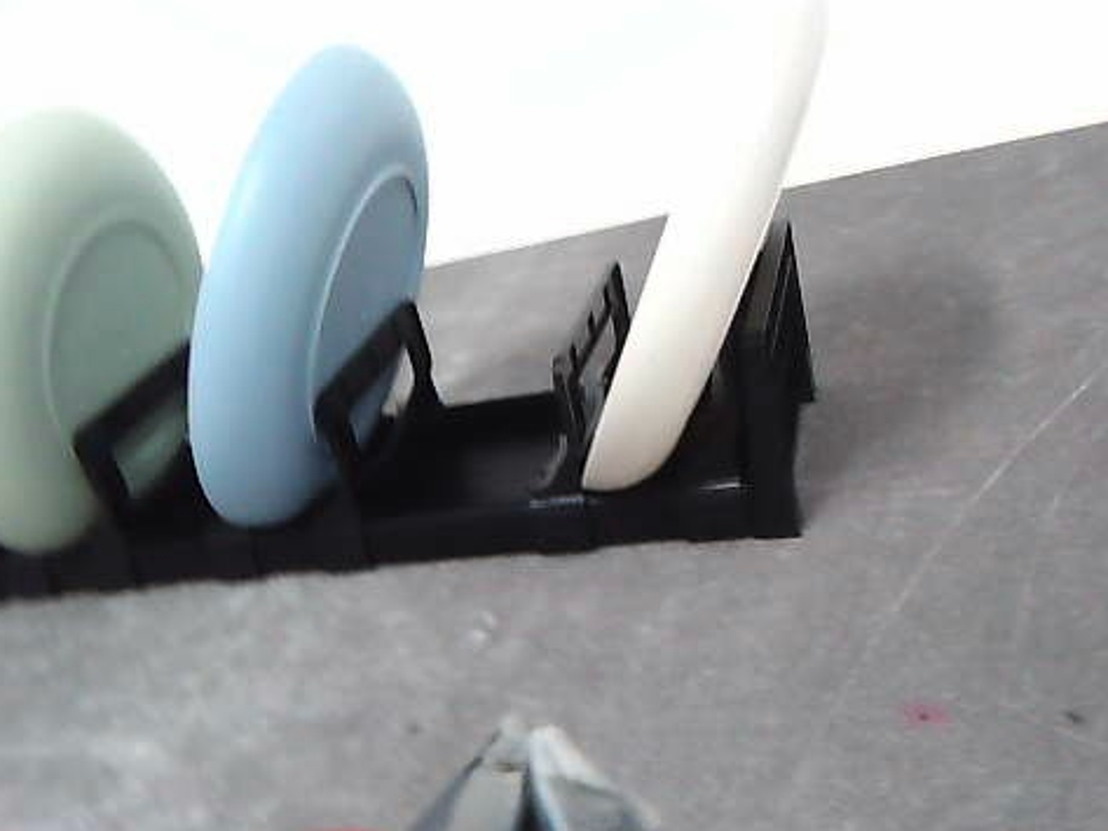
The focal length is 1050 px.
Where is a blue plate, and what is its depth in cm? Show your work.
Location: (319, 244)
Edge pixels: (231, 522), (383, 66)
Apparent size = sqrt((383 - 231)^2 + (522 - 66)^2) = 481 px
Physical size: about 18.8 cm
Distance from the camera = focal length * physical size / apparent size = 1050 * 18.8 / 481 = 41.0 cm
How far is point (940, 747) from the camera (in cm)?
28.8
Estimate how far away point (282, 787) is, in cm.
35.2
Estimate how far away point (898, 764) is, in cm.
28.8
